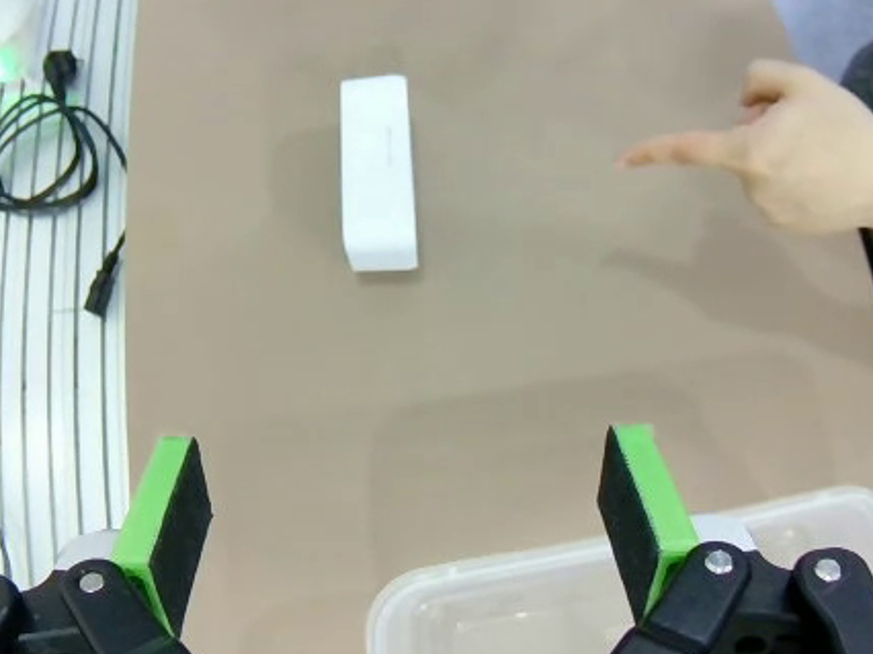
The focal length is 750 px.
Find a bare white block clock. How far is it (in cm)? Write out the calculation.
Position in the image: (378, 173)
Edge pixels: (371, 76), (382, 271)
Span in the image = sqrt((382 - 371)^2 + (271 - 76)^2) = 195 px
Real span ≈ 14.0 cm
Depth = focal length * real span / span in the image = 750 * 14.0 / 195 = 53.8 cm
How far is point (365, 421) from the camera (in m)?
0.515
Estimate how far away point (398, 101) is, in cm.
52.4
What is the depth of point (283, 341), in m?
0.540
